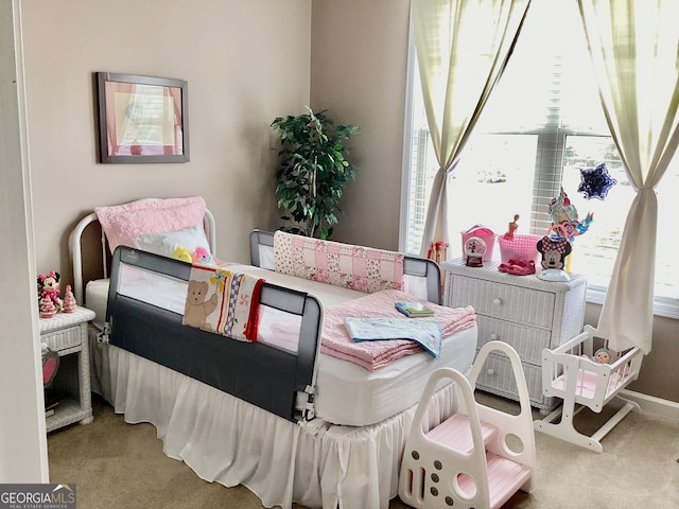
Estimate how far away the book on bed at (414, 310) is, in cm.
265.6
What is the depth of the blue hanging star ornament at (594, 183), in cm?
291.2
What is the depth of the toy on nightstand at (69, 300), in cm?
280.9
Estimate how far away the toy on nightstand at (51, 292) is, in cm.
280.3
